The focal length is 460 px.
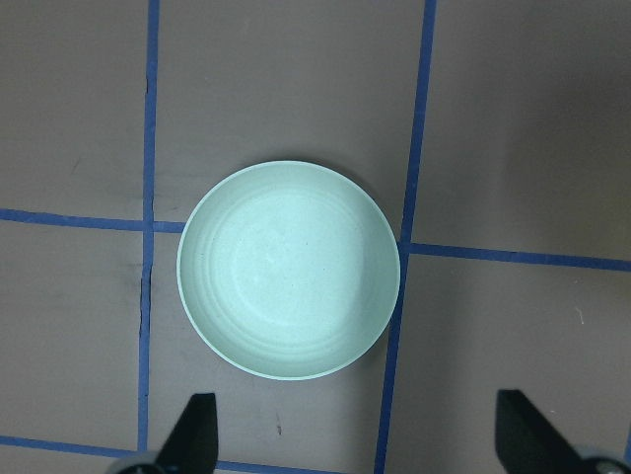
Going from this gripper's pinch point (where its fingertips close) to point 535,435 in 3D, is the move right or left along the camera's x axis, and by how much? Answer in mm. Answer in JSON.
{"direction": "right", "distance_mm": 45}

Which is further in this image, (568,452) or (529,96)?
(529,96)

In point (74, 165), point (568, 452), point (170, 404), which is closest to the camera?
point (568, 452)

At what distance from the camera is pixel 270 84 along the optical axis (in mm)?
412

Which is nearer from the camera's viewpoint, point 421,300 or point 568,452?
point 568,452

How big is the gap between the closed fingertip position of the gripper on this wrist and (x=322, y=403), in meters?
0.315

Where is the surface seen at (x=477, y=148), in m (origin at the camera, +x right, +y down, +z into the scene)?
(0.143, -0.079, 0.412)

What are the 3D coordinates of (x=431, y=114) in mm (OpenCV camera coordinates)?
(100, -110, 409)

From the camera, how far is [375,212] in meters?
0.400

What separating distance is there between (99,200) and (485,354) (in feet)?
1.309

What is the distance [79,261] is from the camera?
0.445 metres

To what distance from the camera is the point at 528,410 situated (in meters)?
0.131

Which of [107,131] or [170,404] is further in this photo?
[170,404]

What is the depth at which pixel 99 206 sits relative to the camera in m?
0.436

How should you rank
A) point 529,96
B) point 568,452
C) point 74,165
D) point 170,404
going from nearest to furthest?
point 568,452, point 529,96, point 74,165, point 170,404

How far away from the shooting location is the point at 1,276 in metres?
0.451

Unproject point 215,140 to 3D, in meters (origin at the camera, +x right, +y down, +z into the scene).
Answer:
(-0.096, -0.088, 0.422)

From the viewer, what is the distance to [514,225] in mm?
421

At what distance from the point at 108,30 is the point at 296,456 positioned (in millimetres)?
447

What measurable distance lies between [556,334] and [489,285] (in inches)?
3.17

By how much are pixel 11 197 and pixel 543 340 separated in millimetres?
530

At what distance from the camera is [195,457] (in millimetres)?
124

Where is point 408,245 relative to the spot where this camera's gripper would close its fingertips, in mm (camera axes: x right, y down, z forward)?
(71, -50, 267)

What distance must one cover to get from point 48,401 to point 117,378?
0.261 feet

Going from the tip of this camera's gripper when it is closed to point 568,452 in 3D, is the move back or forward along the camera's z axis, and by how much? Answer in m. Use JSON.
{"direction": "back", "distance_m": 0.048}

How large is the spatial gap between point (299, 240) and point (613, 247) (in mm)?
291

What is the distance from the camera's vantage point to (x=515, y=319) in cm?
43.4
